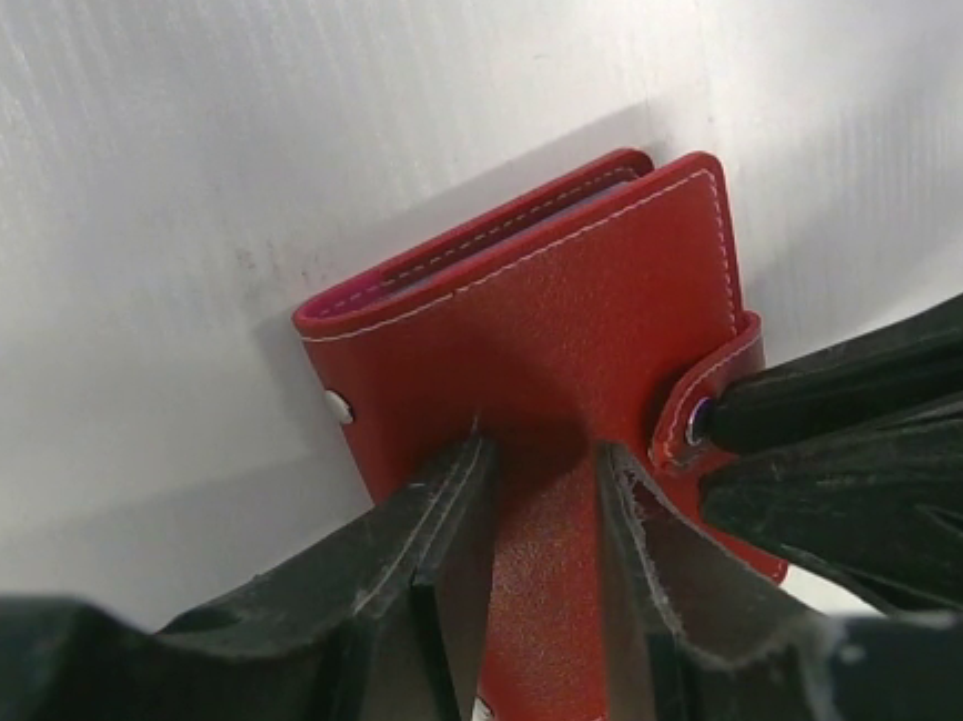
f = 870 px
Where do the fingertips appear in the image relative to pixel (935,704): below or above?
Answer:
above
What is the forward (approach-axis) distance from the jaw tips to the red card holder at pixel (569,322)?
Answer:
17 mm
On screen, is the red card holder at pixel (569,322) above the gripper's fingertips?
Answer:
yes
